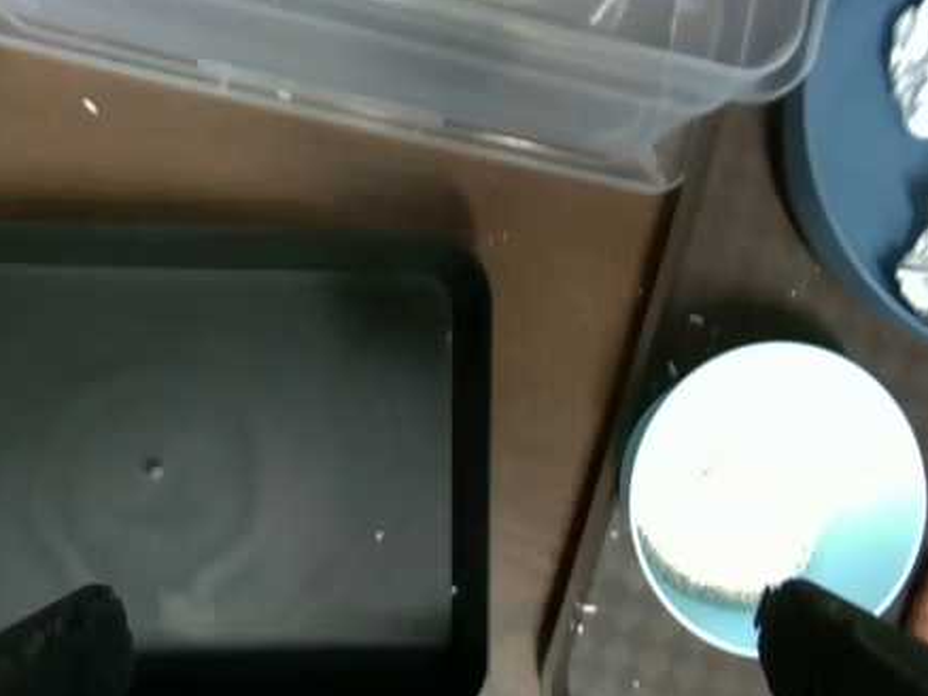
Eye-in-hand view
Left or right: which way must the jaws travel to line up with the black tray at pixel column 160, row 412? left
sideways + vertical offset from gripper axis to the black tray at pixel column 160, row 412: left by 11.5 centimeters, then down by 6.7 centimeters
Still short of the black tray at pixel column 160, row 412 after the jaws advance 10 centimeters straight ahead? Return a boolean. true
